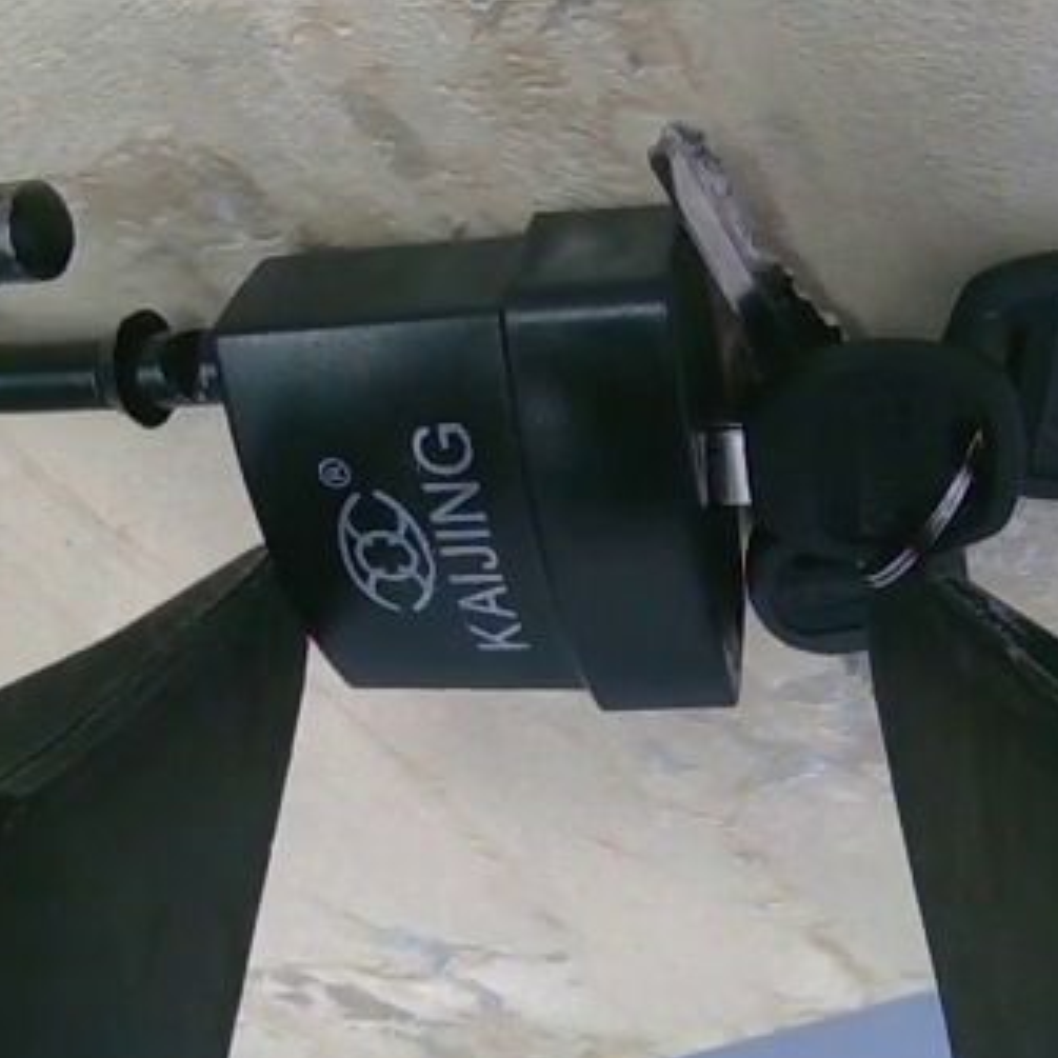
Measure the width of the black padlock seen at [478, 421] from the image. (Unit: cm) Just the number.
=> 4.8
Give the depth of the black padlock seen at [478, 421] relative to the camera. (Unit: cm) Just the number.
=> 12.0
